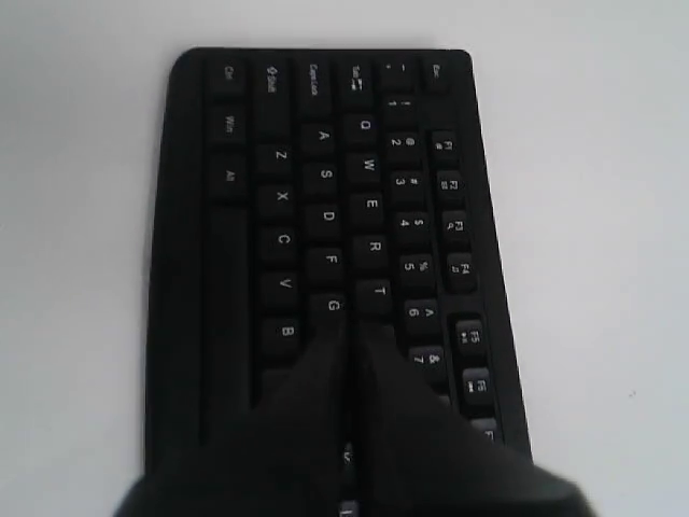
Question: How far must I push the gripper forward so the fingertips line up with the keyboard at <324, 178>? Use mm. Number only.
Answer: 119

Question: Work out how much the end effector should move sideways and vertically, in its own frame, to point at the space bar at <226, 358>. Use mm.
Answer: left: 45, then down: 40

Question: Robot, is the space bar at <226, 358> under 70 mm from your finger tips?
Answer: nope

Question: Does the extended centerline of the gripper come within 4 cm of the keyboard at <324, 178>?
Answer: yep

